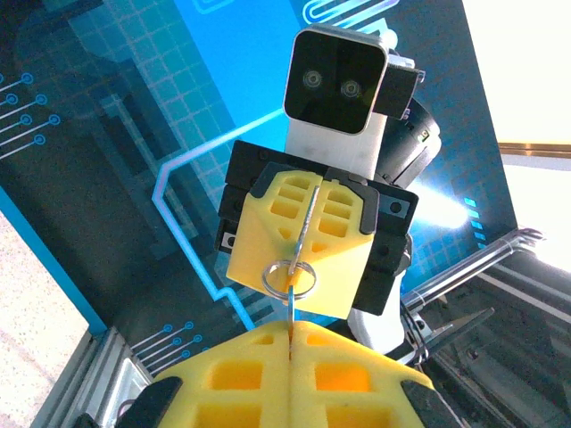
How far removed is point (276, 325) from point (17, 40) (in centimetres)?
71.3

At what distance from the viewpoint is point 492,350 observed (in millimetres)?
3377

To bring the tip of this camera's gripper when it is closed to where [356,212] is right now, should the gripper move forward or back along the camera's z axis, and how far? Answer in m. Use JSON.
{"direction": "forward", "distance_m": 0.044}

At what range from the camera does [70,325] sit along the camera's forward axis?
569 mm

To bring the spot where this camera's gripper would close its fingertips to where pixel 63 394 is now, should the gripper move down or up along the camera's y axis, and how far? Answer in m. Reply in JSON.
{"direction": "down", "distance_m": 0.220}

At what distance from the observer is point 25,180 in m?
0.605

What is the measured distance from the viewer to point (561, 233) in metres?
0.771

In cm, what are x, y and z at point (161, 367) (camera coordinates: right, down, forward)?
(-26.3, 32.9, 73.5)

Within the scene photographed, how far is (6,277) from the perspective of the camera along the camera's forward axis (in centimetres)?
49.0

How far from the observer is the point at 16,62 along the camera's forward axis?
0.566 metres

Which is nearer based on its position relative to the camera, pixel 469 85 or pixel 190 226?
pixel 190 226

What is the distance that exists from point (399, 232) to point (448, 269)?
754mm

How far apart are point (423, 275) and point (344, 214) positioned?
0.784 metres

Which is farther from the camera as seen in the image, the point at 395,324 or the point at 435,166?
the point at 435,166

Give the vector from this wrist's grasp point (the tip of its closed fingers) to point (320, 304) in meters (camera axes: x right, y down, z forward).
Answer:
(0.011, -0.003, 0.025)

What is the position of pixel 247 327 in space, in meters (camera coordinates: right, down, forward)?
(-0.083, 0.251, 0.764)

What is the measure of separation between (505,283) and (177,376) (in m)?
3.102

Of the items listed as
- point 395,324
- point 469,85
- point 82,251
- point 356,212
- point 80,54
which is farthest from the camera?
point 469,85

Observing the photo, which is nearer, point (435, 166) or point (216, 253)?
point (216, 253)

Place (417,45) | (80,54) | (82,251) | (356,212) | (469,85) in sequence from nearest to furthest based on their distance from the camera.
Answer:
(356,212) → (80,54) → (82,251) → (417,45) → (469,85)

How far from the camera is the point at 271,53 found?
0.649 metres

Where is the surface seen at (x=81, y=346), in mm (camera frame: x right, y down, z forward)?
(-341, 222, 575)

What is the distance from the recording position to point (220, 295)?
733 mm

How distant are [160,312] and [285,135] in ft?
1.444

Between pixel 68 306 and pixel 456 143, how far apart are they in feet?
2.758

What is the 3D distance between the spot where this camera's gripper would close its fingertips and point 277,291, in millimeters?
17

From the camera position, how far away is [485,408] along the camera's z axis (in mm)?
3066
